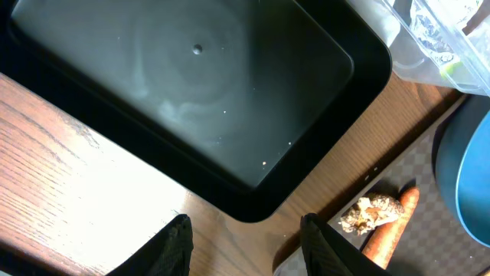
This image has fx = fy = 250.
### How much farther forward along the gripper's axis is the light-blue cup than the fingertips?
Approx. 0.129 meters.

### Looking at the image, does the light-blue cup sit to the right of the end effector? Reply YES or NO.
YES

